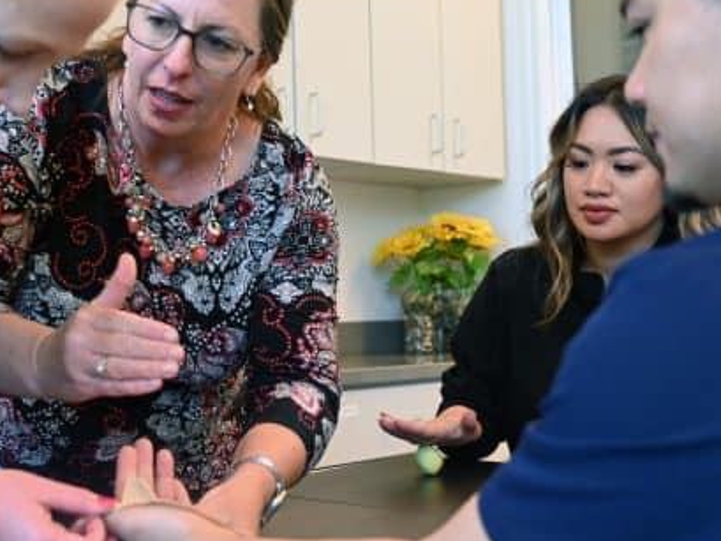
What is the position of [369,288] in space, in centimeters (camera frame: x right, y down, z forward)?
(3, 6, 376)

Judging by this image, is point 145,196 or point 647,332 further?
point 145,196

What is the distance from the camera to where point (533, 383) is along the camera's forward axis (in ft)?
6.68

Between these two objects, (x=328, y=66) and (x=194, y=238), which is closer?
(x=194, y=238)

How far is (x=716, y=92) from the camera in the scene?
2.43 feet

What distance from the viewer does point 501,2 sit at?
12.8 feet

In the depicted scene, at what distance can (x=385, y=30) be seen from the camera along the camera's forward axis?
11.2 feet

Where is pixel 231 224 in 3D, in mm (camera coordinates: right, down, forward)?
(-167, -59, 1413)

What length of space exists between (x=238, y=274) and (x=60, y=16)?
618mm

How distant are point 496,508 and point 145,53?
33.1 inches

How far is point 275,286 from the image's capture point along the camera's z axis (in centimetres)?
141

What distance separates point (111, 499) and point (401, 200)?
3038 millimetres

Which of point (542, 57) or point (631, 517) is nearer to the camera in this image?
point (631, 517)

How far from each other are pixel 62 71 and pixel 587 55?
2802 mm

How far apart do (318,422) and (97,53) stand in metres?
0.56

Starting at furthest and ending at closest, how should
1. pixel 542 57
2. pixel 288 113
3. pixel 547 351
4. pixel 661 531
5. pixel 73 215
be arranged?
pixel 542 57 > pixel 288 113 > pixel 547 351 > pixel 73 215 > pixel 661 531

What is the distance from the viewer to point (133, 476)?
103 cm

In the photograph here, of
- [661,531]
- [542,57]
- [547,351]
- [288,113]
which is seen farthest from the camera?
[542,57]

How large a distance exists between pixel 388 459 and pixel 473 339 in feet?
1.63

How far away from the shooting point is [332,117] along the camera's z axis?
3.20 meters

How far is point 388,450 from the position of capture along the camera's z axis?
3115 mm

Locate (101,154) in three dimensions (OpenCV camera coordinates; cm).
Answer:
(-32, -14, 134)

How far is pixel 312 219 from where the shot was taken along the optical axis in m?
1.45
